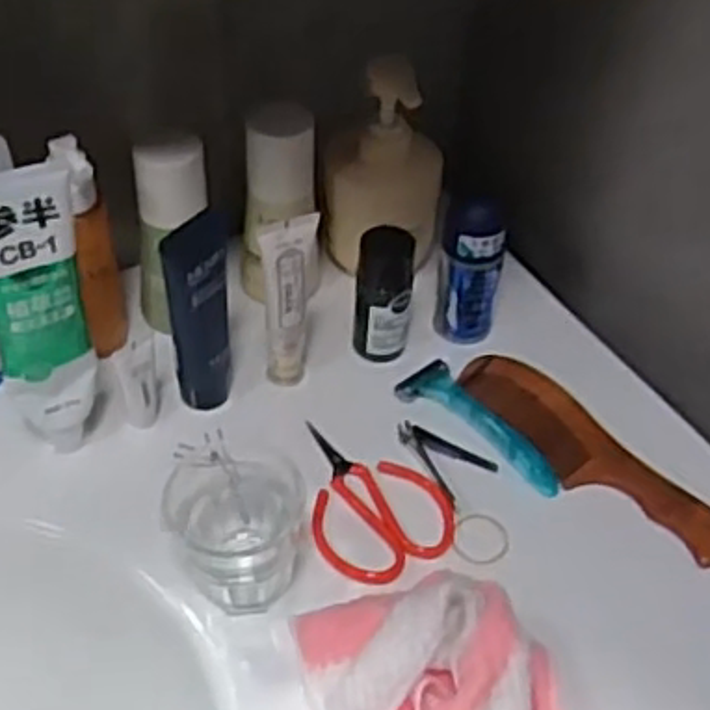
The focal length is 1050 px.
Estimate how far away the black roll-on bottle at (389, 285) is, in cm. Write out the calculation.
Endpoints: (387, 224), (381, 362)
Actual size ≈ 8.7 cm
Size in the image = √((387 - 381)² + (362 - 224)²) = 138 px
Depth = focal length · actual size / size in the image = 1050 · 8.7 / 138 = 66.2 cm
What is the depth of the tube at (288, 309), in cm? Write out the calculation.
Endpoints: (288, 218), (283, 386)
Actual size ≈ 10.1 cm
Size in the image = √((288 - 283)² + (386 - 218)²) = 168 px
Depth = focal length · actual size / size in the image = 1050 · 10.1 / 168 = 63.1 cm
